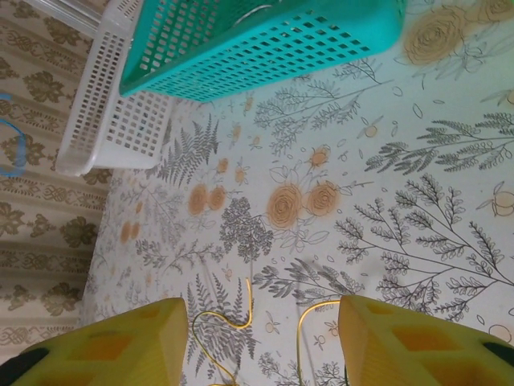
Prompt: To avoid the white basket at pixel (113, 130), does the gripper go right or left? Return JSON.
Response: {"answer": "right"}

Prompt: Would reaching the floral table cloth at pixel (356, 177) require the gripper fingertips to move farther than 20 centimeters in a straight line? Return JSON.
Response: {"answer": false}

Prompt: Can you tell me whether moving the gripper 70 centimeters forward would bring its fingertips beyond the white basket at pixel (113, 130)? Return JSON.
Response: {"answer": true}

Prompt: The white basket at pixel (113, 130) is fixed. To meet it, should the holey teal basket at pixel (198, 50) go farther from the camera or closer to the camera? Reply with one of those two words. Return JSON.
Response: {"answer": "farther"}

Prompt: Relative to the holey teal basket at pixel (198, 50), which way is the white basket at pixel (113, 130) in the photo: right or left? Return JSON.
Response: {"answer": "left"}

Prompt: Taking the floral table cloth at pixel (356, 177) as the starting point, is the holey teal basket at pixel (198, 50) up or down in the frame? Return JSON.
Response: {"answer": "up"}

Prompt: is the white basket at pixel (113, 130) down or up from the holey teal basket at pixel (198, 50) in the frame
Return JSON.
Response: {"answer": "down"}

